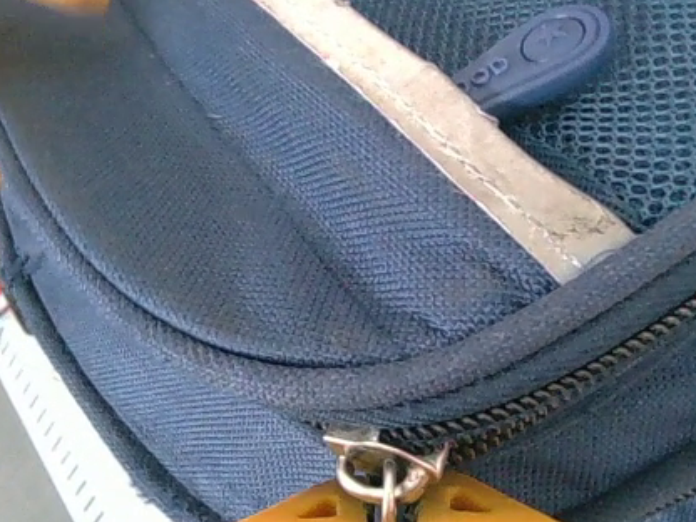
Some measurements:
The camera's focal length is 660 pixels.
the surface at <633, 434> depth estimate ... 9 centimetres.
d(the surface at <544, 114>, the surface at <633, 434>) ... 5 centimetres.
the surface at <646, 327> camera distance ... 7 centimetres.
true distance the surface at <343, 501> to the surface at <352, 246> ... 3 centimetres.
